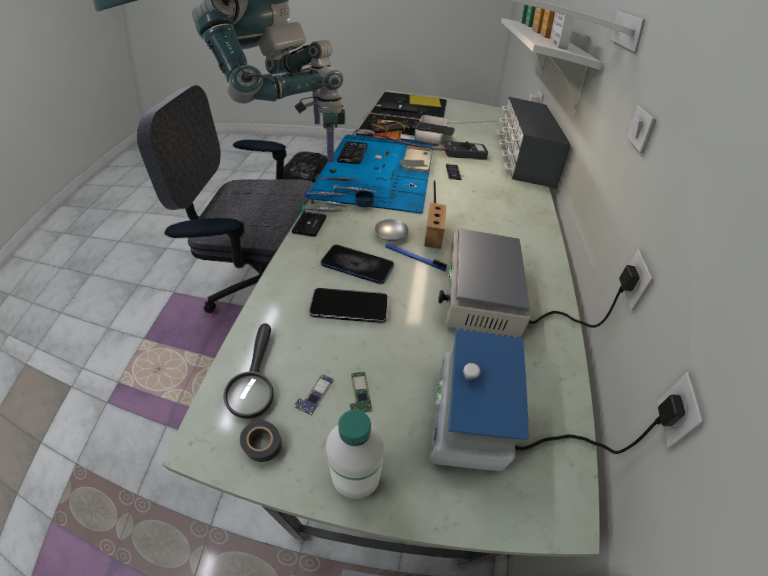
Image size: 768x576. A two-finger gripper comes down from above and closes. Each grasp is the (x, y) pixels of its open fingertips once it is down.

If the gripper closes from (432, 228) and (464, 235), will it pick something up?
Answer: No

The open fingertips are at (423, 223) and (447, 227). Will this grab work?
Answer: Yes

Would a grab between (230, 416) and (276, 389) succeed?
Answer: Yes

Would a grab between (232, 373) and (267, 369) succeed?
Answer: Yes

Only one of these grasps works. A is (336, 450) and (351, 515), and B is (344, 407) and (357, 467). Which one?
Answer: B

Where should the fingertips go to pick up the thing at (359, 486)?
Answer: [[322, 430], [385, 428]]

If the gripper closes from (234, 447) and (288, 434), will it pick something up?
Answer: Yes

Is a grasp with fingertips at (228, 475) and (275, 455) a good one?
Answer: No

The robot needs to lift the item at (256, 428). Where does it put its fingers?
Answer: [[238, 454], [285, 430]]

